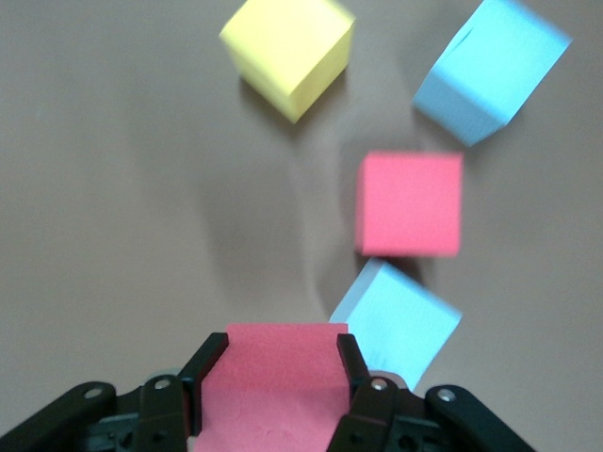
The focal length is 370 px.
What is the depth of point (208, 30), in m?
0.296
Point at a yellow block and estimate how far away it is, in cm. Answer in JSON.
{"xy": [287, 46], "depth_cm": 23.1}
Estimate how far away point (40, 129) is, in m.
0.303
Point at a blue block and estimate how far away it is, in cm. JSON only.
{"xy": [505, 49], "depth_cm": 22.6}
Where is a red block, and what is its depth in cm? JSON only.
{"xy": [407, 190], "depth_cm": 22.8}
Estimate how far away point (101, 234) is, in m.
0.301
